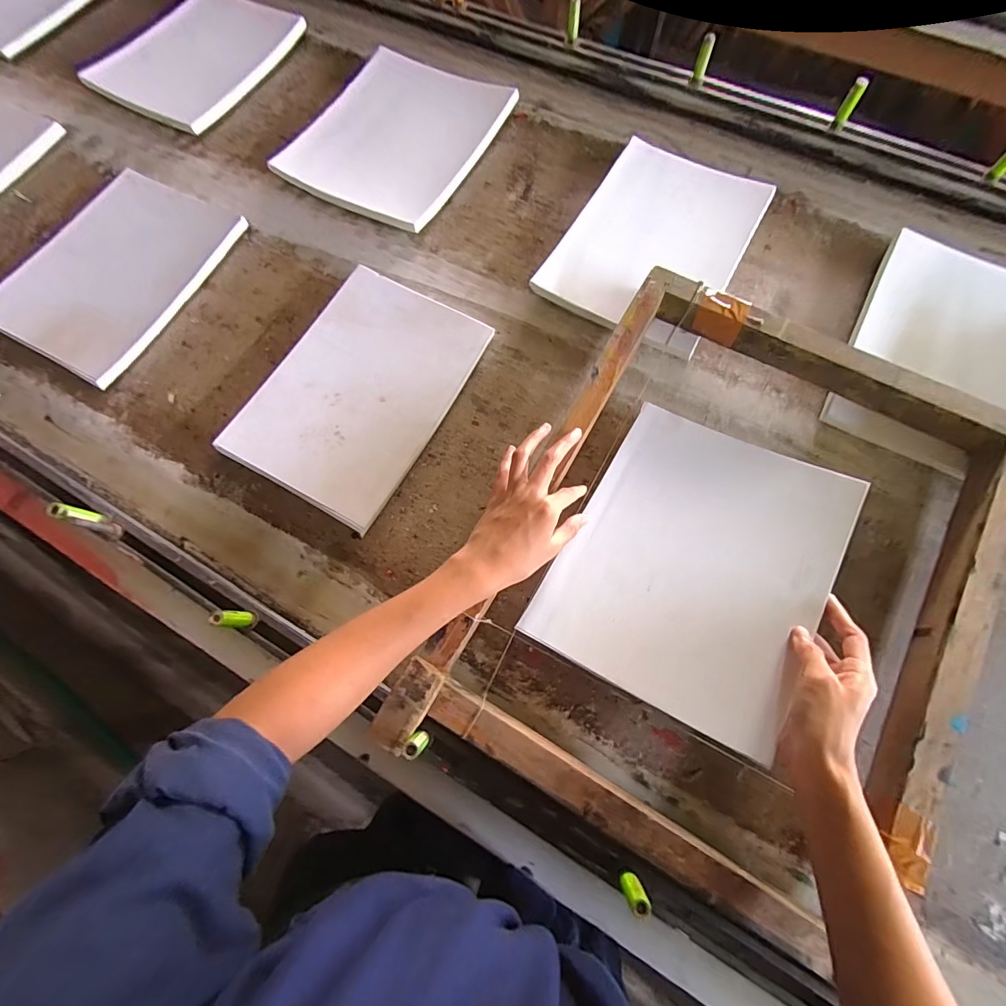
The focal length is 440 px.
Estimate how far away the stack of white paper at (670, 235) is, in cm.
54.1
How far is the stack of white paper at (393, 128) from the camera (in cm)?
61.4
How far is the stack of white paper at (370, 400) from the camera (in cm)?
49.4
